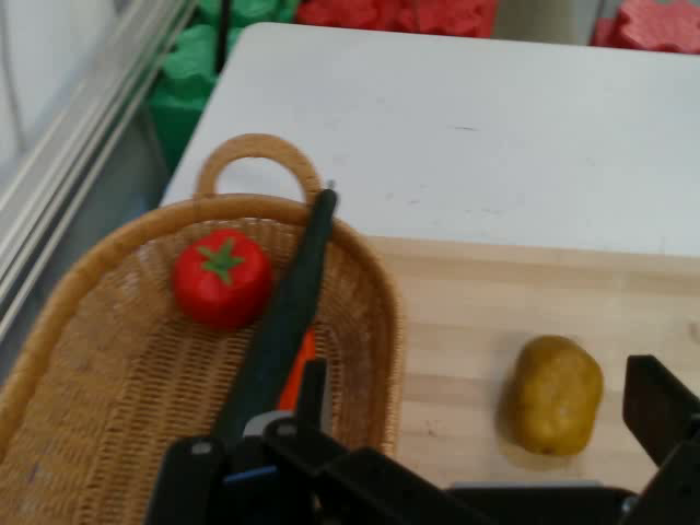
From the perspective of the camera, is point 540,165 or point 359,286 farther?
point 540,165

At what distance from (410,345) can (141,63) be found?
0.544 metres

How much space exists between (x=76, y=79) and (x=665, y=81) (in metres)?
0.696

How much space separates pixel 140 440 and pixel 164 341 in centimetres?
8.3

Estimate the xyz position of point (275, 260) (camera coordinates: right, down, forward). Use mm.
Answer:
(-63, -1, 549)

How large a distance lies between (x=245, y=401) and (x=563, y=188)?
0.402m

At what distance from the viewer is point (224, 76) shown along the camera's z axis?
79.6 cm

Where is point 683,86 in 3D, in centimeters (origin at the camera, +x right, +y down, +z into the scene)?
(37.9, -20.0, 76.2)

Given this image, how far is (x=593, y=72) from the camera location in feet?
2.569

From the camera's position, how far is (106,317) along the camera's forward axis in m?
0.526

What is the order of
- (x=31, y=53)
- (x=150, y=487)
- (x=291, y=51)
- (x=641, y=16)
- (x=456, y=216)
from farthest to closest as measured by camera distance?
(x=641, y=16)
(x=291, y=51)
(x=31, y=53)
(x=456, y=216)
(x=150, y=487)

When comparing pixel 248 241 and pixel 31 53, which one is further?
pixel 31 53

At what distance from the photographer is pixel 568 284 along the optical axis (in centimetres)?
57.0

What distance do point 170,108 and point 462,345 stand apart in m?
0.577

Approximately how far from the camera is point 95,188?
91.2 cm

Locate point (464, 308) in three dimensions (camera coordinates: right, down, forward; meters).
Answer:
(0.096, 0.040, 0.557)

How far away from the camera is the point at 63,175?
2.355 ft

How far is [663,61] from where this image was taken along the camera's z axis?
0.793 meters

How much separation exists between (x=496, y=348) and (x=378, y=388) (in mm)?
119

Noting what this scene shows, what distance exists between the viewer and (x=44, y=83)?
0.770m

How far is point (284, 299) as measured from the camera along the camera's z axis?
18.49 inches

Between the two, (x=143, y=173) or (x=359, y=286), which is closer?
(x=359, y=286)

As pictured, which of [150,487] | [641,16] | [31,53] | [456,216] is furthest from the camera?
[641,16]
